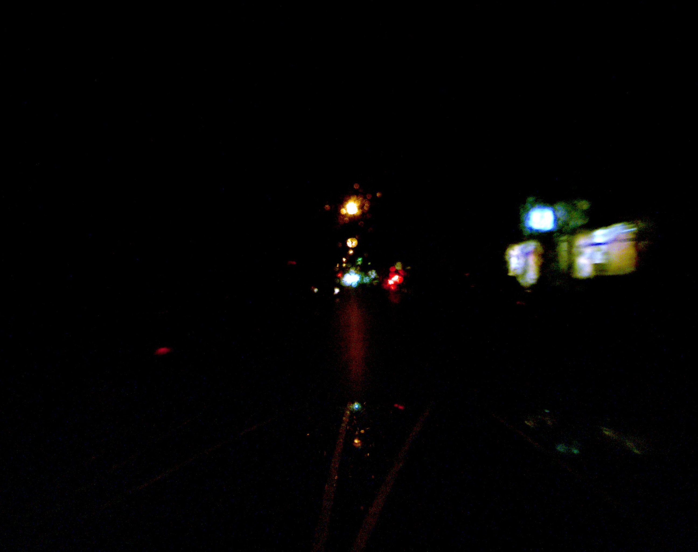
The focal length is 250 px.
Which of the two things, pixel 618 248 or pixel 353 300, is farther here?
pixel 353 300

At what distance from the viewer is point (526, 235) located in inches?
446

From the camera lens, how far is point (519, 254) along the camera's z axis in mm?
11898

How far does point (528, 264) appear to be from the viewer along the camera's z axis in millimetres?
12492

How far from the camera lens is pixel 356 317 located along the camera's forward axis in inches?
401

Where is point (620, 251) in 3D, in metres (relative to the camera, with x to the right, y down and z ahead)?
(8.79, -0.88, 7.98)

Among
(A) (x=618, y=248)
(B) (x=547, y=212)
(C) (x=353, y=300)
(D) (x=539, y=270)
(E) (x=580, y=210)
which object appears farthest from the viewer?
(C) (x=353, y=300)

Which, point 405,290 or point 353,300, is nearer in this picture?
point 353,300

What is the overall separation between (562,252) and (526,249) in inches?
52.9

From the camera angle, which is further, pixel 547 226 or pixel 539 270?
pixel 539 270

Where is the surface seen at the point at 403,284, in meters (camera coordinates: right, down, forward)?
(4.41, 0.47, 20.21)

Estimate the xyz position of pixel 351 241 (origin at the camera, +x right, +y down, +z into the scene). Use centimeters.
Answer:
(29, -768, 5125)

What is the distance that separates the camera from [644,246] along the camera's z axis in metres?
6.60

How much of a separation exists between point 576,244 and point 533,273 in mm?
3351

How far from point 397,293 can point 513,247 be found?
40.1 feet

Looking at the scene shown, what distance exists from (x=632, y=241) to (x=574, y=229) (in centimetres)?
168

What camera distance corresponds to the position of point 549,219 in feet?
31.9

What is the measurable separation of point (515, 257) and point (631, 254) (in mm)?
4942

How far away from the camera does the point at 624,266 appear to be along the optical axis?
7893mm

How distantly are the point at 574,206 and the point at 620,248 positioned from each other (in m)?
2.00

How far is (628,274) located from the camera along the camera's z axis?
759 cm

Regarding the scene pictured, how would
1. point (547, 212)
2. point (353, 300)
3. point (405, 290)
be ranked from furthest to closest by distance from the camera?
point (405, 290), point (353, 300), point (547, 212)

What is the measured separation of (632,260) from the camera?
729 centimetres
